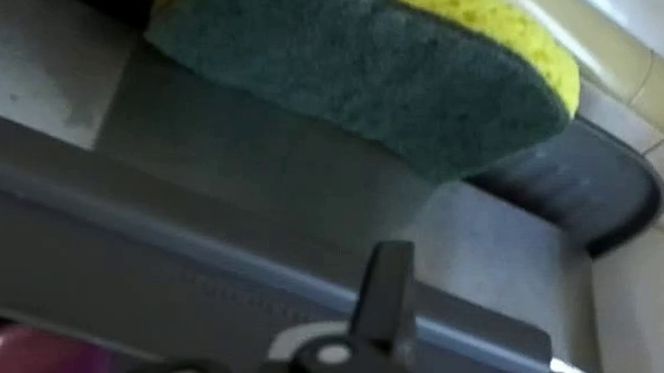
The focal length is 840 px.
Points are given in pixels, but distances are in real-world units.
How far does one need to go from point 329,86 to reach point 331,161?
29 mm

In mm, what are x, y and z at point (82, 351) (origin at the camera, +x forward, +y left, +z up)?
(218, 60, -40)

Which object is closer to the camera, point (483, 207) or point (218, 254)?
point (218, 254)

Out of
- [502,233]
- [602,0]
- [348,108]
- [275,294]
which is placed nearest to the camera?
[275,294]

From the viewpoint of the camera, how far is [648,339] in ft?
1.230

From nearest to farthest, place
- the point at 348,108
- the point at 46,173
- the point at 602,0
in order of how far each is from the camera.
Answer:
the point at 46,173 < the point at 348,108 < the point at 602,0

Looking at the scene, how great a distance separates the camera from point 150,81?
0.265 m

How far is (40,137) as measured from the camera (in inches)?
9.25

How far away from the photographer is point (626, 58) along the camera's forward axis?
0.344m

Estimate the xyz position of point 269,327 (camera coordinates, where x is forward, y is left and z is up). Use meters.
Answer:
(0.246, 0.017, -0.041)

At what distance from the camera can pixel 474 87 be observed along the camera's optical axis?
0.810 ft

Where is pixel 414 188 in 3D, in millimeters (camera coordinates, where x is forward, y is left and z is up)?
(296, -29, -1)

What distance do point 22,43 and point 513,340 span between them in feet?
0.579

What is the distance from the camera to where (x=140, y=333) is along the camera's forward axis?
226 mm

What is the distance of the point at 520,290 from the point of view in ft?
0.988

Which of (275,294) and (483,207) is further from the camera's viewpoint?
(483,207)

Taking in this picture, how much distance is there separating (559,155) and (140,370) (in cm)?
22.7

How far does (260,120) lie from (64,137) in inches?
2.41

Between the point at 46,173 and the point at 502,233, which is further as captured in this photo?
the point at 502,233

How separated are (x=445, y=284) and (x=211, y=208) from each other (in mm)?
84

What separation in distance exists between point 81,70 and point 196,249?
62 mm

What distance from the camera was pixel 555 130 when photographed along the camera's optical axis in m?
0.255

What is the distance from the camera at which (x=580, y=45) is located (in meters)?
0.335
